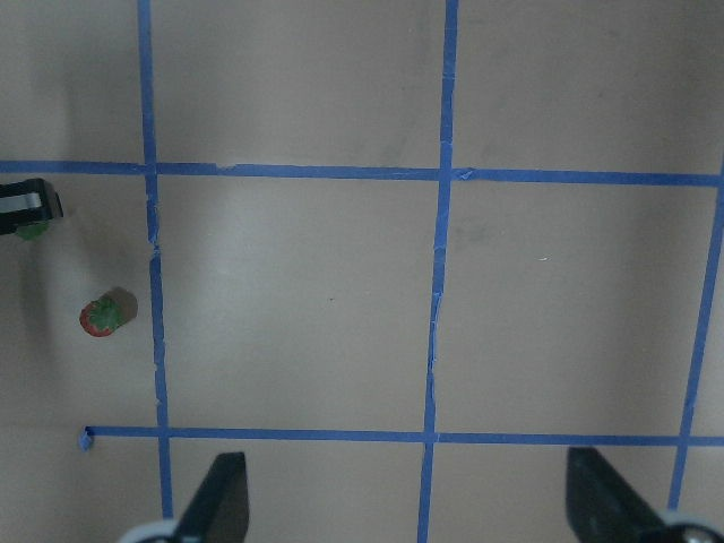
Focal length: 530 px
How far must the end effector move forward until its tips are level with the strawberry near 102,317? Approximately 11in.
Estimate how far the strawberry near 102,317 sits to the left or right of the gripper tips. Around 9in left.
